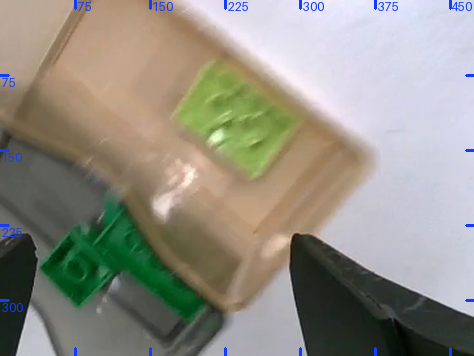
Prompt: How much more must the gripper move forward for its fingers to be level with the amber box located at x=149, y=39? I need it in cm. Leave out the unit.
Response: 13.6

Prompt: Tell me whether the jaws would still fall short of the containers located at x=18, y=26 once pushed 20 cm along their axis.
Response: no

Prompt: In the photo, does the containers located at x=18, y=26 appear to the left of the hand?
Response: yes

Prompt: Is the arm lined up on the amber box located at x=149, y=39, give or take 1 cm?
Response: no

